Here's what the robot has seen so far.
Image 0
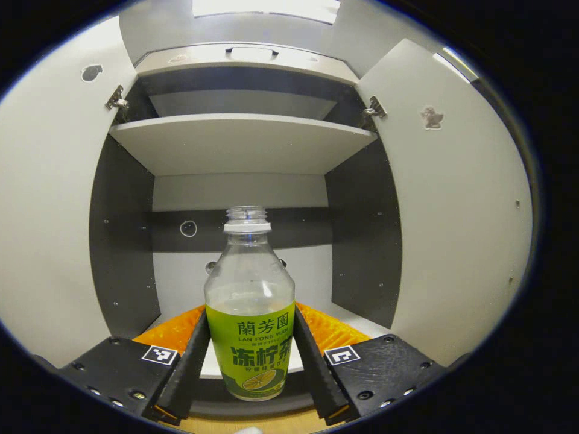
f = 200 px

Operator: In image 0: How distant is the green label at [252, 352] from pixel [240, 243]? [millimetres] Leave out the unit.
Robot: 80
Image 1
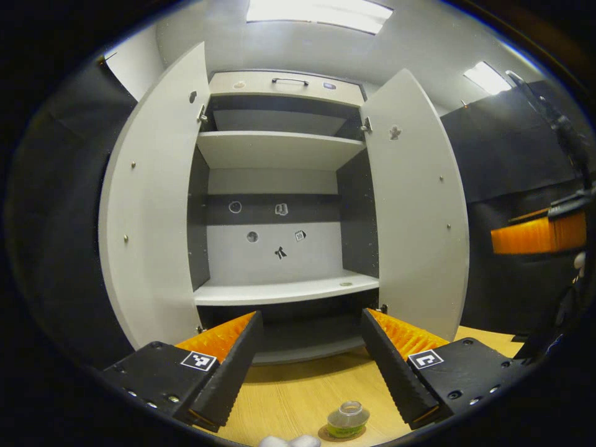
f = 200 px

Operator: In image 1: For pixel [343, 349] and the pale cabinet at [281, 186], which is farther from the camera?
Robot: pale cabinet at [281, 186]
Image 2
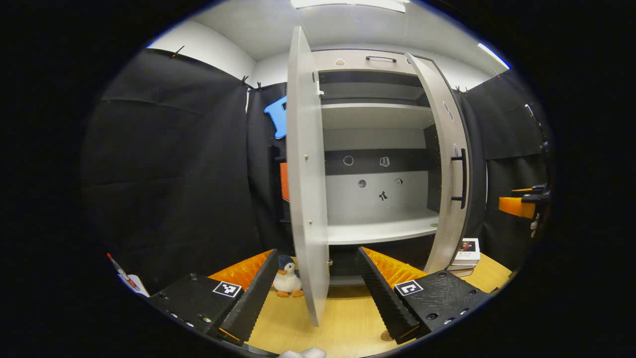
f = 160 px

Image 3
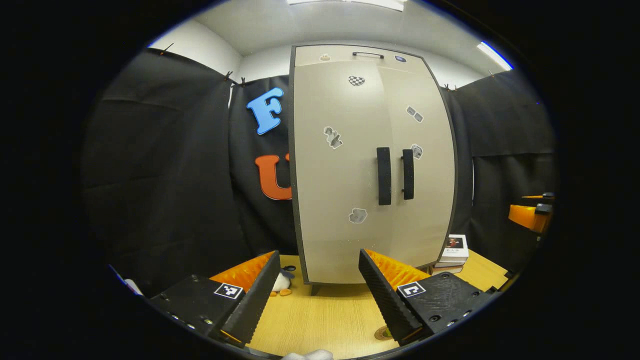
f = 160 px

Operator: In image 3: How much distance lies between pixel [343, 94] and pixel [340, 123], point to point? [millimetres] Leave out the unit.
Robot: 99
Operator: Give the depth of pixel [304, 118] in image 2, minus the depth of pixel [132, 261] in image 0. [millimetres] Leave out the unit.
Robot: -68
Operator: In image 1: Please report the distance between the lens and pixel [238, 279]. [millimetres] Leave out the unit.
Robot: 624
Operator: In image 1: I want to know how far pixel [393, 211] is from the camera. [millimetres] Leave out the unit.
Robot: 417
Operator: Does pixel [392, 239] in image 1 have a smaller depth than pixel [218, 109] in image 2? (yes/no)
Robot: Yes
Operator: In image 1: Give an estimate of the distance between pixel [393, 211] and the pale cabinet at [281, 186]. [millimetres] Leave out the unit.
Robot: 409
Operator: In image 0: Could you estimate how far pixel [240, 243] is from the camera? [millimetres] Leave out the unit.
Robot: 111
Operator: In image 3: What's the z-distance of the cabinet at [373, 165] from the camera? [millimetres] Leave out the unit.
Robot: 372
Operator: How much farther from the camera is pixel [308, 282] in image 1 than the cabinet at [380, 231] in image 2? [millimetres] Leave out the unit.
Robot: 82
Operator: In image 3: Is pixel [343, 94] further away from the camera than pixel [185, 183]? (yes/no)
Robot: No
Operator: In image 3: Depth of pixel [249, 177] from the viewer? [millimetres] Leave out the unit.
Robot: 961
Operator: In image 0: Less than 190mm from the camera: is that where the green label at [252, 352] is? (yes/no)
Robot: Yes
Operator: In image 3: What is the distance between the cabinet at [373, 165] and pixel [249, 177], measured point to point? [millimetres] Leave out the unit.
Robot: 828
